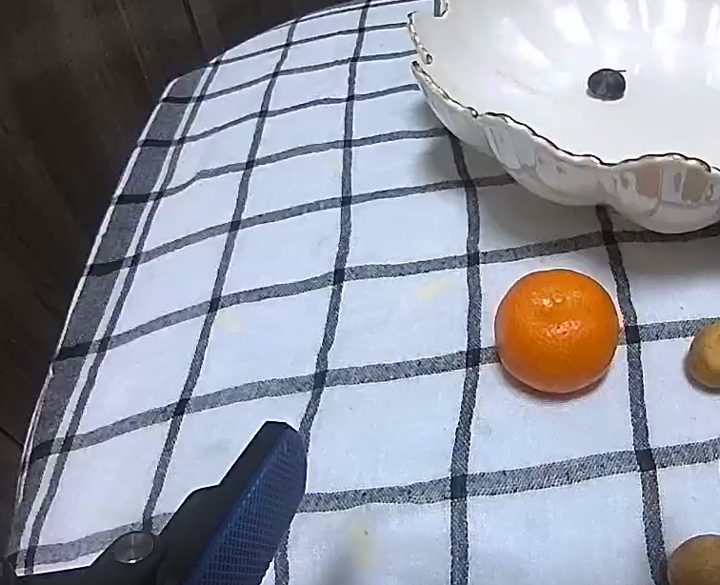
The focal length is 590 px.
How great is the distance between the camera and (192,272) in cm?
28.9

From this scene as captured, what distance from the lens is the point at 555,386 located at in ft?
0.614

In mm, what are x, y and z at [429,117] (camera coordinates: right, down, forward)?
(38, -103, 334)

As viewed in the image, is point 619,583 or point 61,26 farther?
point 61,26

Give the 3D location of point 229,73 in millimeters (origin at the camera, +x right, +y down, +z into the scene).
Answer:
(-109, -166, 431)

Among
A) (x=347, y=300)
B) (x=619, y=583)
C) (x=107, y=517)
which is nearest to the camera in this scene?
(x=619, y=583)

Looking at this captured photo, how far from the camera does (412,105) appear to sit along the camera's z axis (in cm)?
34.6

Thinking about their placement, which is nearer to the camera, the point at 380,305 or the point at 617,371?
the point at 617,371

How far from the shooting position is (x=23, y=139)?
17.35 inches

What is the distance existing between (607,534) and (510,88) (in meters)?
0.252

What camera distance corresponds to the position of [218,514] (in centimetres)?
8.7

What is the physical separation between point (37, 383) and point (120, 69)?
32.5 centimetres

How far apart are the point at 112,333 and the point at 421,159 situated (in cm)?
18.4

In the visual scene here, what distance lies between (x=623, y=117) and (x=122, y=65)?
0.421 m

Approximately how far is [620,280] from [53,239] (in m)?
0.493

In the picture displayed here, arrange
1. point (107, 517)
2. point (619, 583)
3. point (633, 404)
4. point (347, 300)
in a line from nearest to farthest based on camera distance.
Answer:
point (619, 583) → point (633, 404) → point (107, 517) → point (347, 300)

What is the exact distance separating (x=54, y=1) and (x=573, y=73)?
1.358 feet

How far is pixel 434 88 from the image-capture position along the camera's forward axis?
0.778 ft

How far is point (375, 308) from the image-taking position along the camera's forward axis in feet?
0.810

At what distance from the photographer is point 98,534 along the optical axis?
20.4 centimetres

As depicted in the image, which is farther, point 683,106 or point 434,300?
point 683,106

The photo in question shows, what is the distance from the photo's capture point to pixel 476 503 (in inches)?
7.09

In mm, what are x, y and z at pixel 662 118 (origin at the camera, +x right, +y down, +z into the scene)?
(163, -97, 281)
